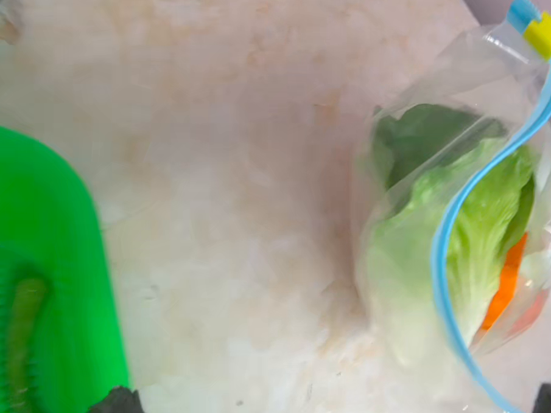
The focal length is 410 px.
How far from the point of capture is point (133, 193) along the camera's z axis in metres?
0.346

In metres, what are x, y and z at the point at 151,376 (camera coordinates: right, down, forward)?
(-0.084, 0.111, 0.311)

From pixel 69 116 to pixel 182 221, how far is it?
0.119 metres

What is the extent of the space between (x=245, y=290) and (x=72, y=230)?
14.6 cm

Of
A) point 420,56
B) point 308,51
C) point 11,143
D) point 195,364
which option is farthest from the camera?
point 420,56

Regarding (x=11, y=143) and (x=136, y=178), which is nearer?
(x=11, y=143)

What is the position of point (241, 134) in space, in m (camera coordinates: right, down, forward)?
(-0.029, -0.065, 0.390)

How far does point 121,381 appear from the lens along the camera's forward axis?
22.2cm

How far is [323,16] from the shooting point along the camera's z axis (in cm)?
46.9

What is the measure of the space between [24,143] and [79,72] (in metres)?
0.142

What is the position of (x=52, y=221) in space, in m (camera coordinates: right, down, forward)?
(-0.128, 0.007, 0.261)

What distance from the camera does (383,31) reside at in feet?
1.616

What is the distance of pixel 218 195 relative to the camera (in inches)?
14.39

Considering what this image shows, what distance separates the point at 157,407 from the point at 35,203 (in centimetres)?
15.2

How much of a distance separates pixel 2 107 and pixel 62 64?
2.18 inches

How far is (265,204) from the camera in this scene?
0.376 m

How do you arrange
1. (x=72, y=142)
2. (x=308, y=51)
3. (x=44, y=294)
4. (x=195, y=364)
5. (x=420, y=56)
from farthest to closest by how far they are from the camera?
(x=420, y=56), (x=308, y=51), (x=72, y=142), (x=195, y=364), (x=44, y=294)

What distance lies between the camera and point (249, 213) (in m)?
0.368

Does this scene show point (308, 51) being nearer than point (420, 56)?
Yes

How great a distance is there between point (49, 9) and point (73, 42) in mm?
35

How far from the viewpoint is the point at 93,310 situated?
9.05 inches

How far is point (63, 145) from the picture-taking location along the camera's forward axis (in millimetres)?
343

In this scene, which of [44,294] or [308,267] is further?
[308,267]
